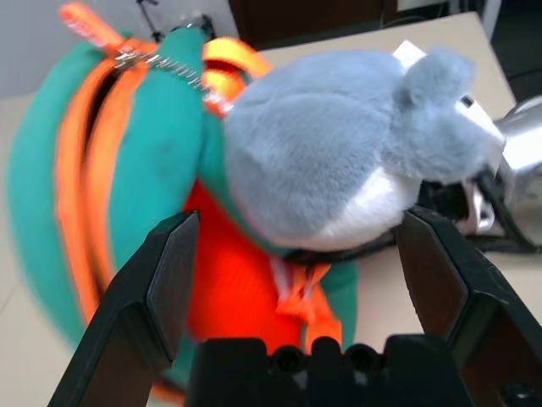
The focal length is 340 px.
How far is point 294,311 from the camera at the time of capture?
0.23 m

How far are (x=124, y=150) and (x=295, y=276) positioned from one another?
0.14 metres

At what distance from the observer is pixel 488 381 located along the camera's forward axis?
74 millimetres

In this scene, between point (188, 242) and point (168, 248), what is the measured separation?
0.049 feet

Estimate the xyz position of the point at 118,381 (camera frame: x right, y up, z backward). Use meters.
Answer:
(-0.032, -0.038, -0.070)

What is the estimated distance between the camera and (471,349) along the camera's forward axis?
7.9 centimetres

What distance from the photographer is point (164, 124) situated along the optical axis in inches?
5.69

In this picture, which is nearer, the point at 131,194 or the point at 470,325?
the point at 470,325

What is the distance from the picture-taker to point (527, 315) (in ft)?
0.23

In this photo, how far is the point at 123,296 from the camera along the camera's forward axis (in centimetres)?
7.8

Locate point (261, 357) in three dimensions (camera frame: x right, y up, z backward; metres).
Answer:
(-0.002, -0.028, -0.062)

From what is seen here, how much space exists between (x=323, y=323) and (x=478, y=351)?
0.17 m

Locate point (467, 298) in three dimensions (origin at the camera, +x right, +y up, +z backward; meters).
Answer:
(0.045, -0.021, -0.076)

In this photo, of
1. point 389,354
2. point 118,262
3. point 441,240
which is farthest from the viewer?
point 118,262

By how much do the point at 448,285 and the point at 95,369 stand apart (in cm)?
8.1

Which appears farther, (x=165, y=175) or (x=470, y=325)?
(x=165, y=175)

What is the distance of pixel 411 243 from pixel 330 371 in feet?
0.20

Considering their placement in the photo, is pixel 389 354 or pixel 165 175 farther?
pixel 165 175

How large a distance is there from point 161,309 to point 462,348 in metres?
0.07

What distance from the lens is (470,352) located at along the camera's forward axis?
80 millimetres

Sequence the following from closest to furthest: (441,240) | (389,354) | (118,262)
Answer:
(389,354)
(441,240)
(118,262)

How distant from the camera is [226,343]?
66 mm

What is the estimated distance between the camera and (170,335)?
8.6 centimetres
